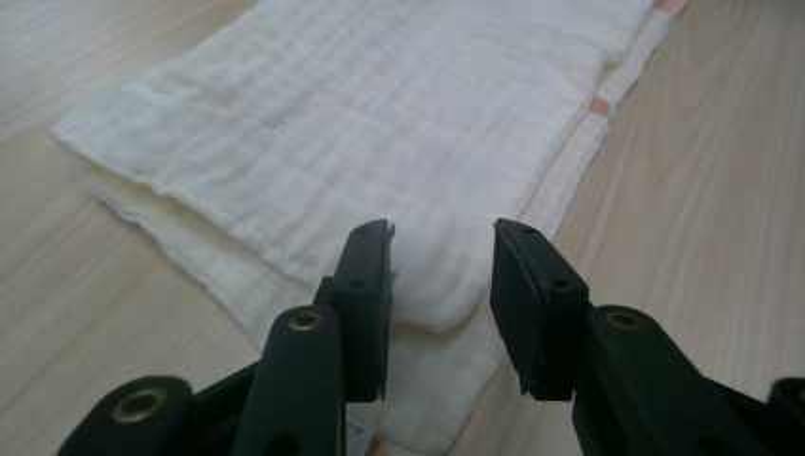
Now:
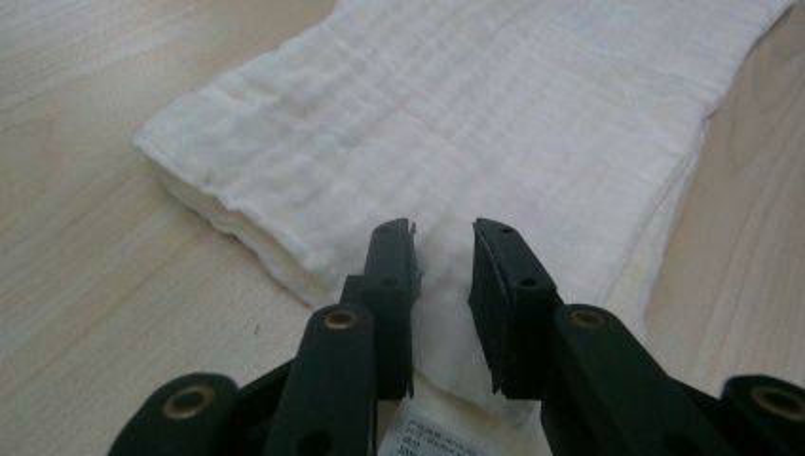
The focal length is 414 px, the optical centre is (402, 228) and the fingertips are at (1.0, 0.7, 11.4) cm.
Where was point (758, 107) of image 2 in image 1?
[678, 114]
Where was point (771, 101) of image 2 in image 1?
[691, 106]
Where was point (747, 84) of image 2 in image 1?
[666, 90]
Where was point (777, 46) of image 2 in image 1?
[695, 47]
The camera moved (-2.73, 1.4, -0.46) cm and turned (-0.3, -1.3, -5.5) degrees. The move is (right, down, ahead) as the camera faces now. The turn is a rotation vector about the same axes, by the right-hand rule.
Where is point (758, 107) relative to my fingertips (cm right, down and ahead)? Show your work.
Match in image 1: (678, 114)
Lens distortion: small
Corrected for the turn = (678, 114) rotated by (0.3, 1.3, 5.5) degrees = (702, 138)
Shift in x = 702 - 758 = -56 px
Pixels from centre = 702 - 402 = 300 px
Depth = (focal length * move right - pixels from centre * move ahead) / shift = (414 * (-2.73) - 300 * (-0.46)) / (-56) = (-1130.22 - (-138)) / (-56) = -992.22 / (-56) = 17.7 cm
Right of the camera ~ 15.4 cm
Down from the camera ~ -5.2 cm
Offset = (right, down, depth) - fingertips = (15.4, -5.2, 17.7) - (1.0, 0.7, 11.4) = (14.4, -5.9, 6.3) cm
Between the fingers? no
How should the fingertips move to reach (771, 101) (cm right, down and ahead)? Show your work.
Match in image 1: (691, 106)
Lens distortion: small
Corrected for the turn = (691, 106) rotated by (0.3, 1.3, 5.5) degrees = (716, 131)
Shift in x = 716 - 771 = -55 px
Pixels from centre = 716 - 402 = 314 px
Depth = (focal length * move right - pixels from centre * move ahead) / shift = (414 * (-2.73) - 314 * (-0.46)) / (-55) = (-1130.22 - (-144.44)) / (-55) = -985.78 / (-55) = 17.9 cm
Right of the camera = (x - centre x) * depth / focal length = (771 - 402) * 17.9 / 414 = 16.0 cm
Down from the camera = (y - centre y) * depth / focal length = (101 - 228) * 17.9 / 414 = -5.5 cm
Offset = (right, down, depth) - fingertips = (16.0, -5.5, 17.9) - (1.0, 0.7, 11.4) = (15.0, -6.2, 6.5) cm
Between the fingers? no
